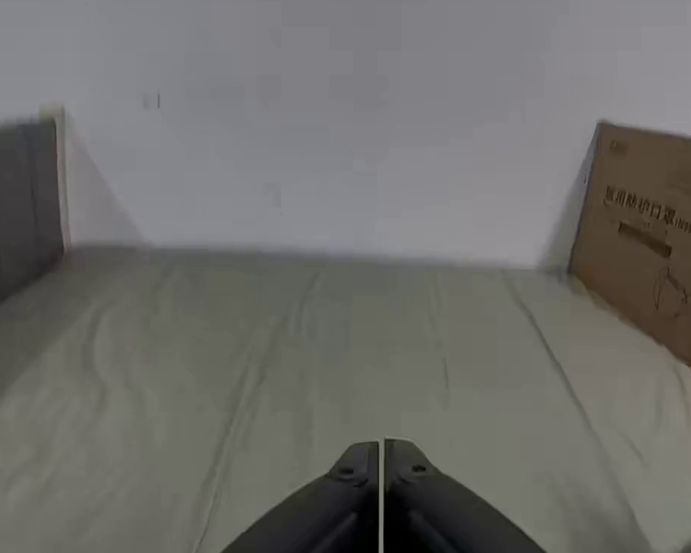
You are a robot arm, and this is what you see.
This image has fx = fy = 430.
**How much farther from the camera is the spot at (608, 237) than the spot at (394, 388), in centimetres?**
49.2

**Could you estimate how far the spot at (664, 229) is from the camera, in centimetres?**
86.4

**Find which of the spot at (161, 376) and the spot at (175, 486) lies farther from the camera.**
spot at (161, 376)

**Estimate how far from the lens the spot at (503, 548) is. Use centimetres.**
6.1

**What's the camera depth reading for the spot at (583, 247), in centimetres?**
119.2

